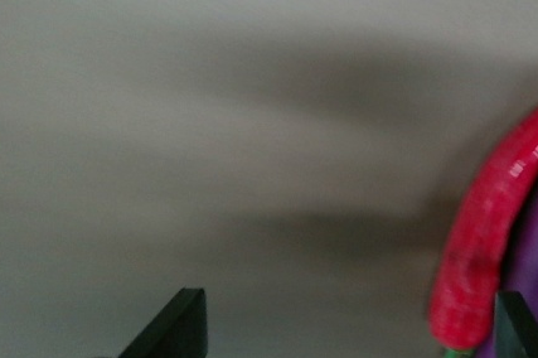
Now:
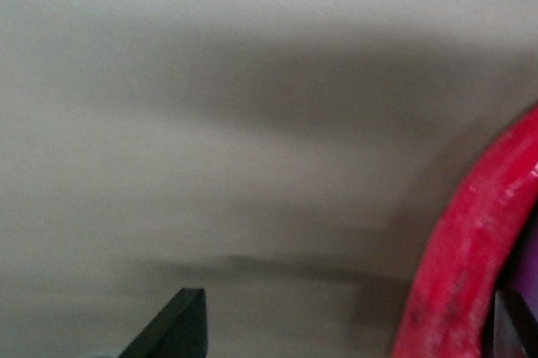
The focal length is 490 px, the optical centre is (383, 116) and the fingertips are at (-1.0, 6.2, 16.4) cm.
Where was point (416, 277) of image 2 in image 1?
[453, 227]
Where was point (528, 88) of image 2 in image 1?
[531, 93]
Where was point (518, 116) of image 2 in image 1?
[524, 113]
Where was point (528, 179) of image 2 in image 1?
[532, 159]
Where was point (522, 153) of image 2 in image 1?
[527, 140]
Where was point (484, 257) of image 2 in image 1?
[502, 212]
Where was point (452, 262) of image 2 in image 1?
[480, 215]
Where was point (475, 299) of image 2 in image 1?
[496, 240]
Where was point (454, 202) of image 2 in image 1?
[479, 173]
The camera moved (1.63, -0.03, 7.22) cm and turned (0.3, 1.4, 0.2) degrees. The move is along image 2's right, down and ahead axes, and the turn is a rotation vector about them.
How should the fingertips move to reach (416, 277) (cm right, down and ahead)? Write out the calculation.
In image 1: (453, 227)
Lens distortion: small
Corrected for the turn = (453, 227) rotated by (-0.3, -1.4, -0.2) degrees = (441, 229)
Parallax in y = 229 − 277 = -48 px
Pixels from centre = 229 − 116 = 113 px
Depth = (focal length × move down − pixels from centre × move ahead) / parallax = (490 × (-0.03) − 113 × 7.22) / (-48) = (-14.7 − 815.86) / (-48) = -830.56 / (-48) = 17.3 cm
Right of the camera = (x − centre x) × depth / focal length = (416 − 383) × 17.3 / 490 = 1.2 cm
Down from the camera = (y − centre y) × depth / focal length = (277 − 116) × 17.3 / 490 = 5.7 cm
From the fingertips = (right, down, depth) − fingertips = (1.2, 5.7, 17.3) − (-1.0, 6.2, 16.4) = (2.2, -0.5, 0.9) cm
Is that point where the fingertips would close? maybe
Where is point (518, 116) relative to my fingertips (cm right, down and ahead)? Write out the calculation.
In image 1: (524, 113)
Lens distortion: small
Corrected for the turn = (524, 113) rotated by (-0.3, -1.4, -0.2) degrees = (511, 115)
Parallax in x = 511 − 518 = -7 px, too small to triangulate
Depth ≈ 16.7 cm
Right of the camera = (x − centre x) × depth / focal length = (518 − 383) × 16.7 / 490 = 4.6 cm
Down from the camera = (y − centre y) × depth / focal length = (116 − 116) × 16.7 / 490 = 0.0 cm
From the fingertips = (right, down, depth) − fingertips = (4.6, 0.0, 16.7) − (-1.0, 6.2, 16.4) = (5.6, -6.2, 0.3) cm
Is that point where the fingertips would close? no
